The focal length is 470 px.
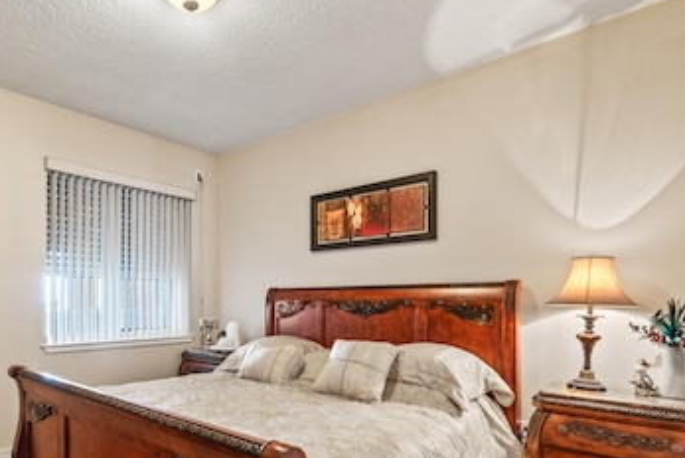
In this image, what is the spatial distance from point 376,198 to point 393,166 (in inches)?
10.1

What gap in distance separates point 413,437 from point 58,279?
299 centimetres

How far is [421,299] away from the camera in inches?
132

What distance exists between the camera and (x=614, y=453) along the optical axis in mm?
2351

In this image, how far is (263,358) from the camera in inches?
121

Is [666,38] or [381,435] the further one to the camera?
[666,38]

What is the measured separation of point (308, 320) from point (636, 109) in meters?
2.38

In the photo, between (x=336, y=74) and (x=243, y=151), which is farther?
(x=243, y=151)

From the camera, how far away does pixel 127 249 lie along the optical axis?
394 cm

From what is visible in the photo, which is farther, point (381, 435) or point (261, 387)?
point (261, 387)

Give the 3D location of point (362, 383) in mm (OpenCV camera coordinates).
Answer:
(85, 885, 2605)

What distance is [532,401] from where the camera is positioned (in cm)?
284

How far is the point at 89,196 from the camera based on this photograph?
12.1ft

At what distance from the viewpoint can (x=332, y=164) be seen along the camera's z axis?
13.4 ft

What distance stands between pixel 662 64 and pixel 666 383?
163 centimetres

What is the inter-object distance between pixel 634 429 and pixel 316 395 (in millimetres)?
1487

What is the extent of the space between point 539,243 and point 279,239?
6.84 feet

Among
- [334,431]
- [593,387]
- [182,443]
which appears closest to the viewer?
[182,443]

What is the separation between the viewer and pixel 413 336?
331cm

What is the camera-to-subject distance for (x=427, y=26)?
3.01 m

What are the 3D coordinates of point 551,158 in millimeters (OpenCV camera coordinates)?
(1159, -361, 3201)

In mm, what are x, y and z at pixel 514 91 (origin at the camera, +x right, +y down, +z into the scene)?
(981, -794, 3378)

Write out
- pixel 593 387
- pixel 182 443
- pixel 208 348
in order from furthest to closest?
pixel 208 348 > pixel 593 387 > pixel 182 443
